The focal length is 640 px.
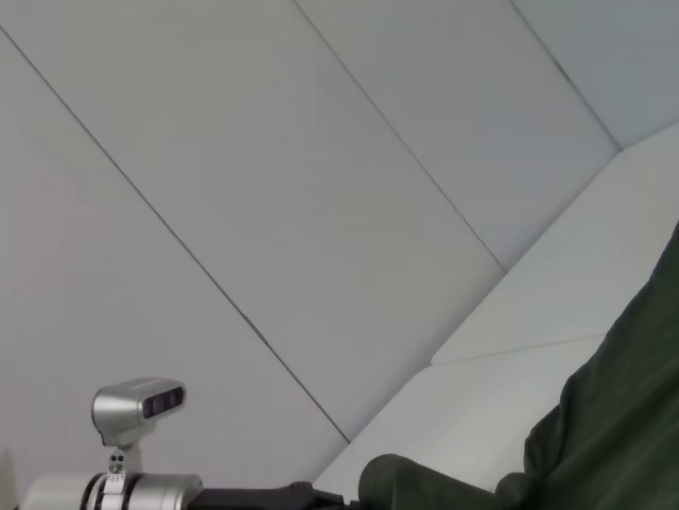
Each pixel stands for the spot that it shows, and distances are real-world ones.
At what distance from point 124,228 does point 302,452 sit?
0.397m

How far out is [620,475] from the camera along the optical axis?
17.13 inches

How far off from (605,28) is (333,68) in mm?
461

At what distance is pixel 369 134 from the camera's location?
3.422 ft

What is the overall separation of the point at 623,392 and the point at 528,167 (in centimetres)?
69.3

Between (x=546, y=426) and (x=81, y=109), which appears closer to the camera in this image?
(x=546, y=426)

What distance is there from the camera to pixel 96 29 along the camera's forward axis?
35.57 inches

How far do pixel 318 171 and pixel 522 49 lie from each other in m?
0.467

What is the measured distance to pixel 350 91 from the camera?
104.1 cm

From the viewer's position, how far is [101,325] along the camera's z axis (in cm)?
84.7

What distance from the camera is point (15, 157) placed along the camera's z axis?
839 mm

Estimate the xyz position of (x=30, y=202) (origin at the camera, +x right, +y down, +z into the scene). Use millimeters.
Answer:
(-406, -72, 837)

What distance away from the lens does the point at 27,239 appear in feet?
2.720

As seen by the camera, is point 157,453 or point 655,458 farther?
point 157,453

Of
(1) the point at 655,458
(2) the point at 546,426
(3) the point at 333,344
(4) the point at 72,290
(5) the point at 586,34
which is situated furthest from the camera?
(5) the point at 586,34

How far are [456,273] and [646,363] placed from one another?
53.7 cm

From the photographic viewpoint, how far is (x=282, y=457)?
0.904 m

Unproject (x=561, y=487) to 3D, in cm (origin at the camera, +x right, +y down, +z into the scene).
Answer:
(15.3, 16.2, 46.0)

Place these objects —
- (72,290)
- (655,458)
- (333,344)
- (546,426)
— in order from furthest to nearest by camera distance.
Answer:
(333,344) > (72,290) > (546,426) > (655,458)

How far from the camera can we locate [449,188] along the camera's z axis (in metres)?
1.082

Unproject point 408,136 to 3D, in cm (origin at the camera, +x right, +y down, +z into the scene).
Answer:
(10.6, -20.3, 107.0)

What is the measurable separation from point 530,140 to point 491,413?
2.082 feet

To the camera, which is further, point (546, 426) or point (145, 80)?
point (145, 80)
